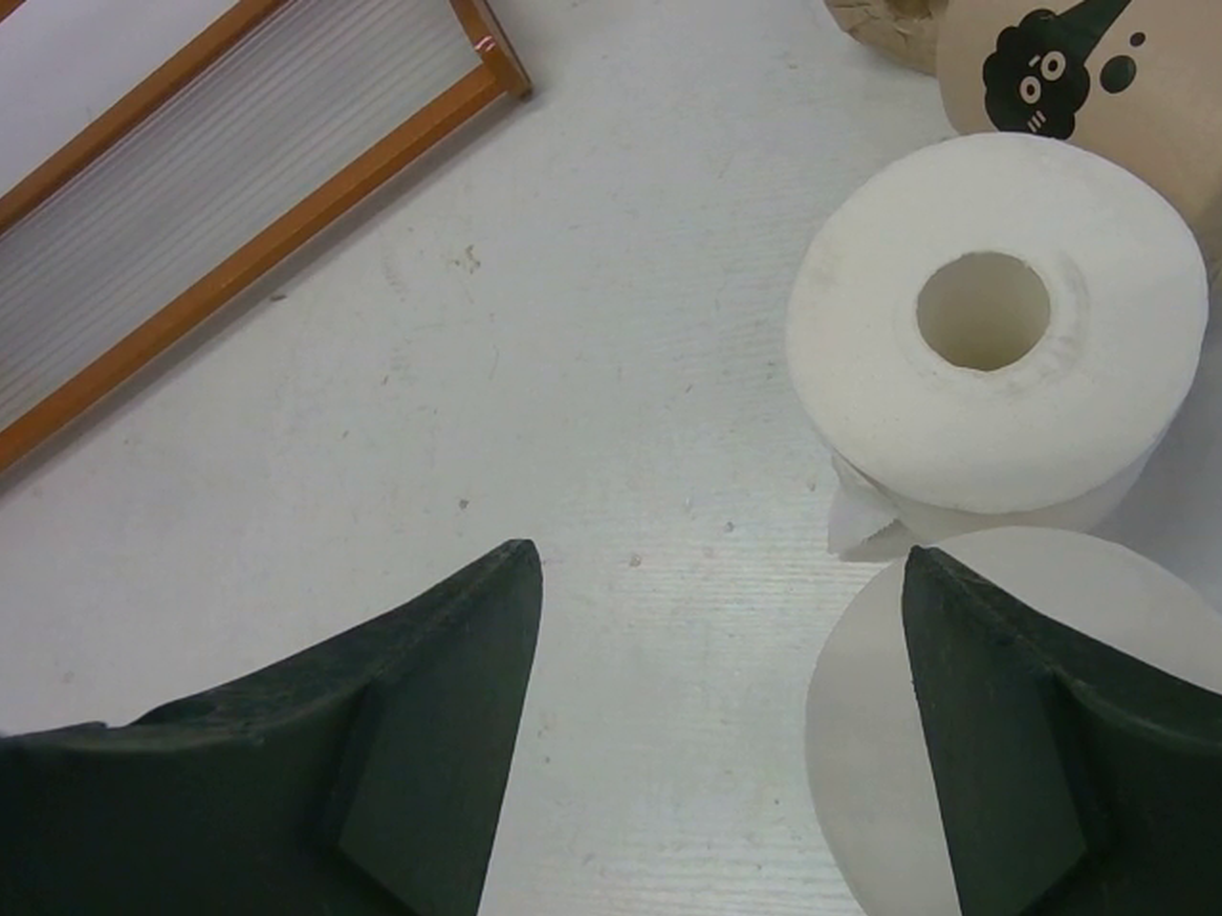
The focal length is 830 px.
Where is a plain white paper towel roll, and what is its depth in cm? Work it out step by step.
Position in the image: (997, 310)
Opposite edges: (788, 353), (1205, 316)
Apparent span = √((1205 - 788)² + (353 - 316)²) = 419 px
Real span ≈ 10.8 cm
Distance from the camera = focal length · real span / apparent span = 830 · 10.8 / 419 = 21.4 cm
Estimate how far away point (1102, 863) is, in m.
0.069
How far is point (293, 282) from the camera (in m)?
0.458
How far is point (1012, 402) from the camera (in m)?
0.216
